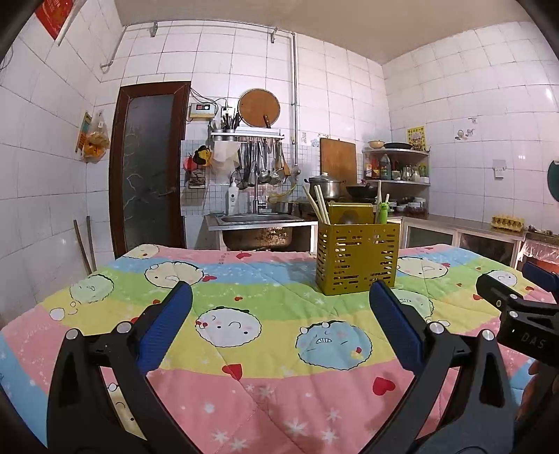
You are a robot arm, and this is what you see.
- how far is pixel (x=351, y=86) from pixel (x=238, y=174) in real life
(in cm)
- 163.6 cm
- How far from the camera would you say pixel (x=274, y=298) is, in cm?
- 35.8 cm
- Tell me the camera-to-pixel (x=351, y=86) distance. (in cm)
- 197.4 cm
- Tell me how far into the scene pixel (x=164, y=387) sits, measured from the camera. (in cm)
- 14.3 cm
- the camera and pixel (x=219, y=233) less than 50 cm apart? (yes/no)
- no
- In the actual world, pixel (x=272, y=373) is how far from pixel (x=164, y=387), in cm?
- 11.5 cm
